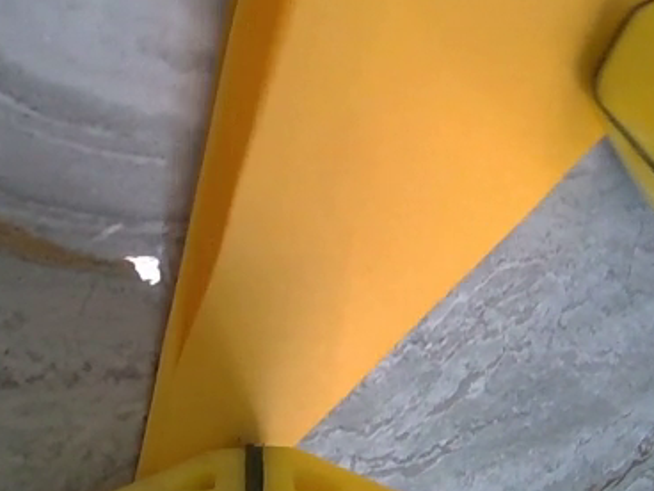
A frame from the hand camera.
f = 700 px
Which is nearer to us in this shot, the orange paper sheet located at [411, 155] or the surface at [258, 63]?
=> the surface at [258, 63]
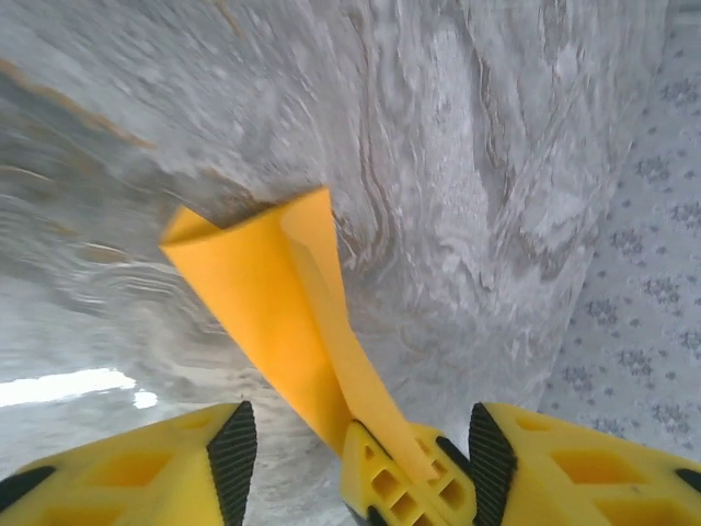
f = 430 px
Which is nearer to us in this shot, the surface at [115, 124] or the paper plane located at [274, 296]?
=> the surface at [115, 124]
